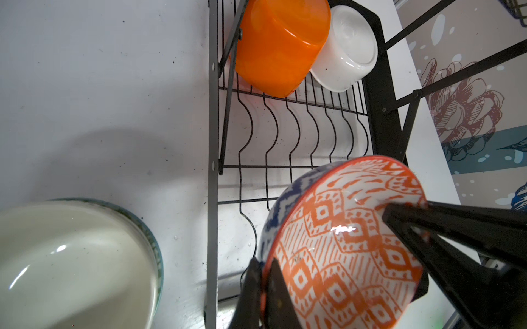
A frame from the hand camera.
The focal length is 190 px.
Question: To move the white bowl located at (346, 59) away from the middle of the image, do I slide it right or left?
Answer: Right

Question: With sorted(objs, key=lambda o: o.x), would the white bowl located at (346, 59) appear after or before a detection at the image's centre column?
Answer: After

